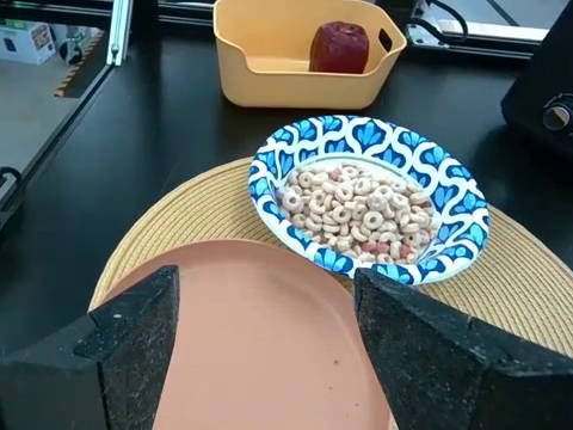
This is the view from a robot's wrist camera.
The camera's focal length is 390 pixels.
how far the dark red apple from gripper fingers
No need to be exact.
That's about 382 mm.
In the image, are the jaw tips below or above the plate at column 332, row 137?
In the image, the jaw tips are below the plate at column 332, row 137.
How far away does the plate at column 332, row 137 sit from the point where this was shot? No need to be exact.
Looks like 362 mm.
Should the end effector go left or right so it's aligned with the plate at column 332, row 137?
right
